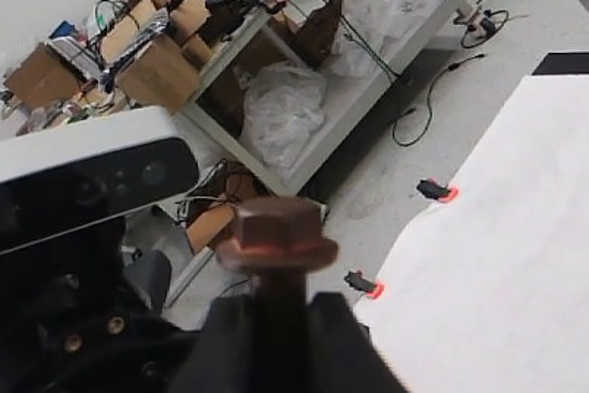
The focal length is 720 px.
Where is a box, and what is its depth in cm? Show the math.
Location: (43, 81)
Opposite edges: (23, 103), (63, 63)
Size in the image = √((63 − 23)² + (103 − 63)²) = 57 px
True size ≈ 25.7 cm
Distance from the camera = focal length × true size ÷ size in the image = 720 × 25.7 ÷ 57 = 324.6 cm
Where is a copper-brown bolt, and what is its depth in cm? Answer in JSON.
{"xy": [277, 245], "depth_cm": 10.6}
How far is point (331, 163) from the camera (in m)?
2.772
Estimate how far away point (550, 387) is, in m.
0.493
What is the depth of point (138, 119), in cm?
17.5
